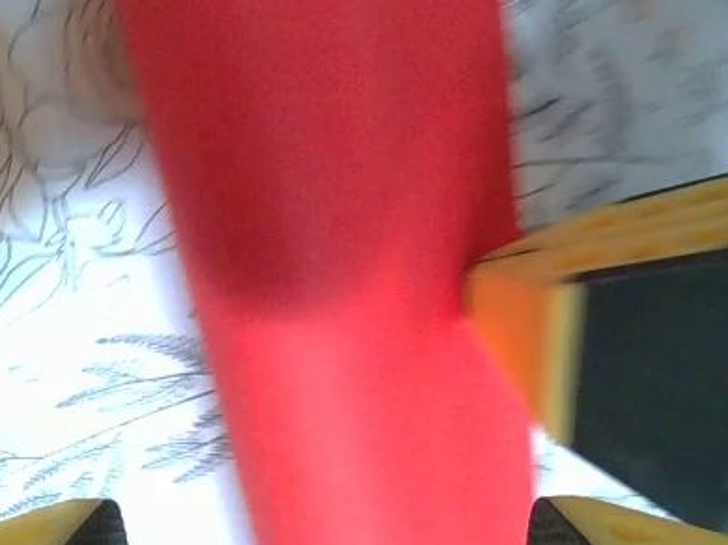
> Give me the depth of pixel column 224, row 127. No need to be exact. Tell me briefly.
It's roughly 12 centimeters from the lens.
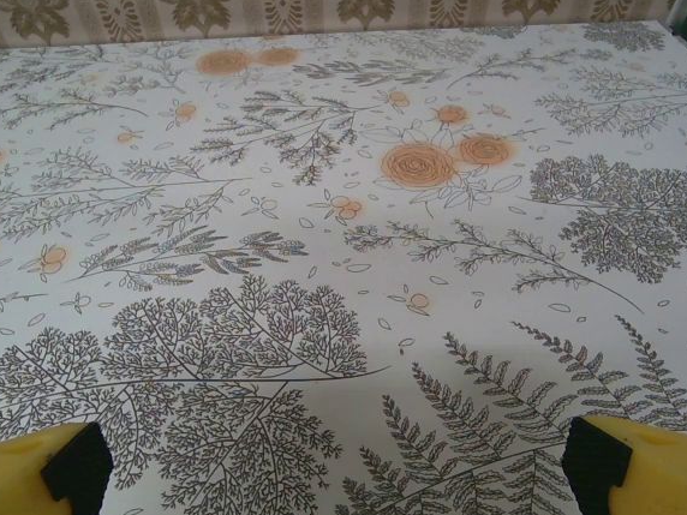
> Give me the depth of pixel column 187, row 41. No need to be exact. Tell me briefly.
It's roughly 37 centimeters from the lens.
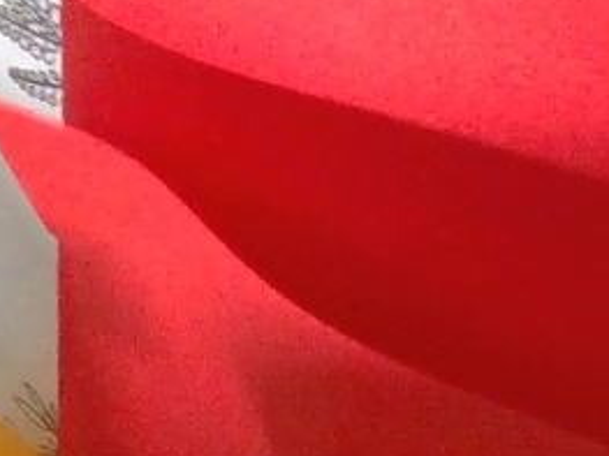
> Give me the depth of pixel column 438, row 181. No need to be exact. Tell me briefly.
It's roughly 7 centimeters from the lens.
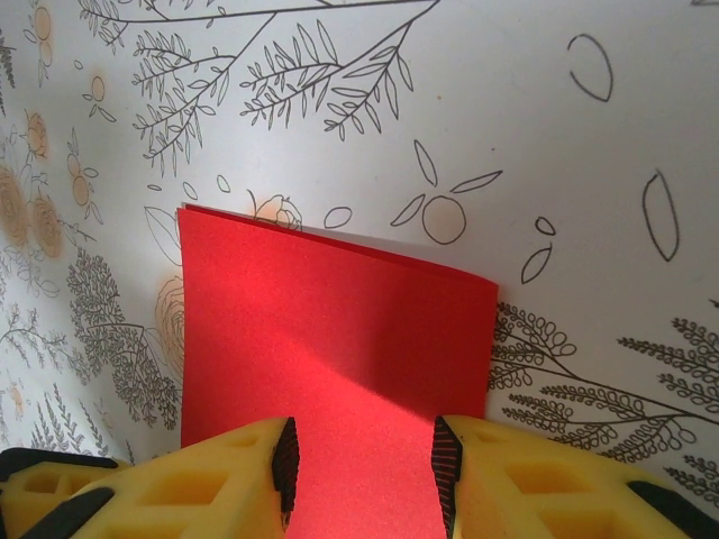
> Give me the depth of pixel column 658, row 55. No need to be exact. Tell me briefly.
It's roughly 6 centimeters from the lens.
